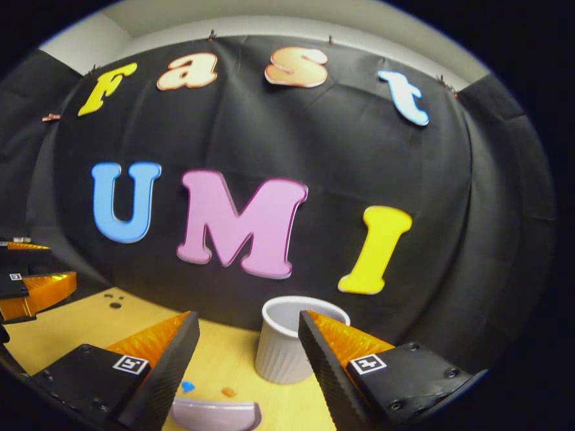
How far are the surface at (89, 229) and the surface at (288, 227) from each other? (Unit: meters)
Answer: 0.866 meters
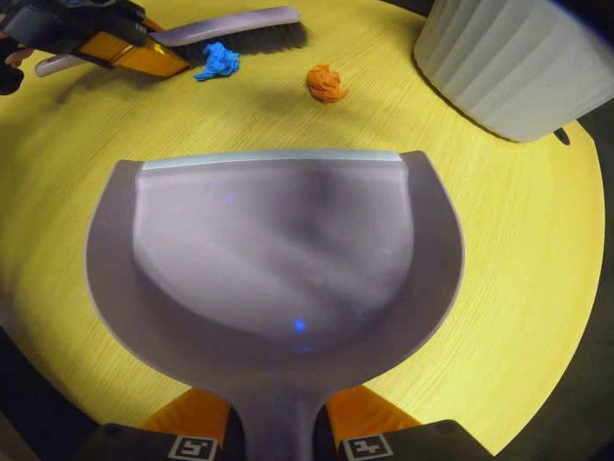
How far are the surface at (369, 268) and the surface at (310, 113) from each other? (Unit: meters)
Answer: 0.136 meters
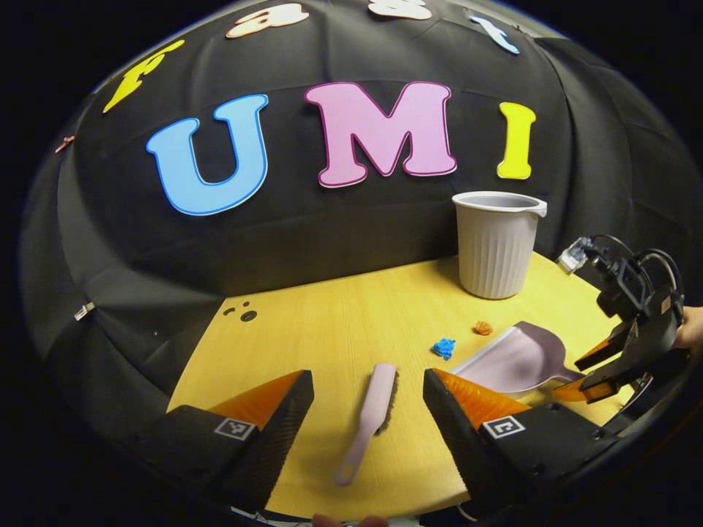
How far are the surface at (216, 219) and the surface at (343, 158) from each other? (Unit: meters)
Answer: 0.346 meters
